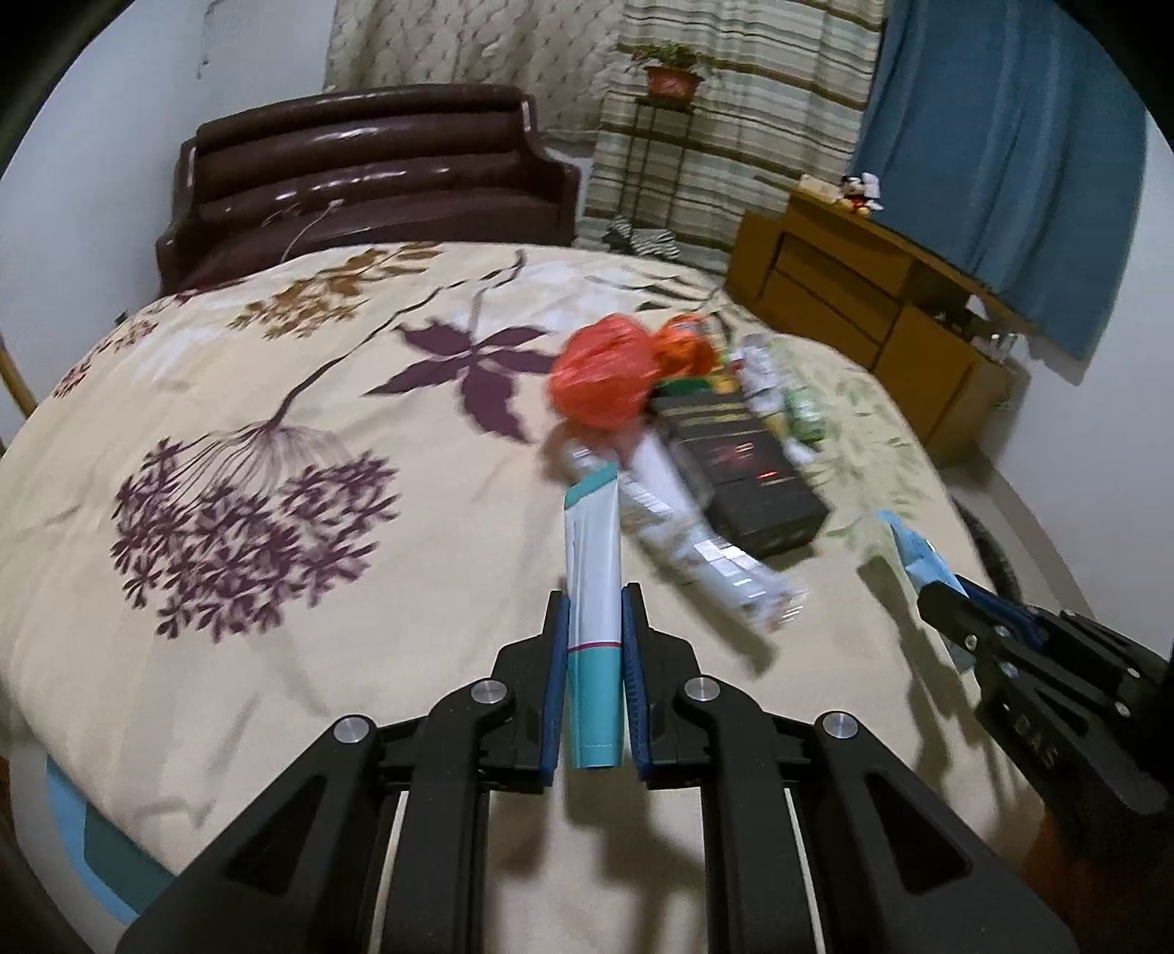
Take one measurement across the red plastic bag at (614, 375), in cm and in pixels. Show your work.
True size ≈ 4.2 cm
Endpoints: (563, 351), (648, 391)
Size in pixels = √((648 − 563)² + (391 − 351)²) = 94 px
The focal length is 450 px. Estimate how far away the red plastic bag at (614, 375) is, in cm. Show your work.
Depth = focal length × true size ÷ size in pixels = 450 × 4.2 ÷ 94 = 20.1 cm
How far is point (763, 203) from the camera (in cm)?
193.7
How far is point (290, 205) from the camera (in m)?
1.358
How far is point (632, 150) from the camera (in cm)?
186.2
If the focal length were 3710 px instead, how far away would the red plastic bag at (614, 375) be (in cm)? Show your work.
Depth = focal length × true size ÷ size in pixels = 3710 × 4.2 ÷ 94 = 165.8 cm
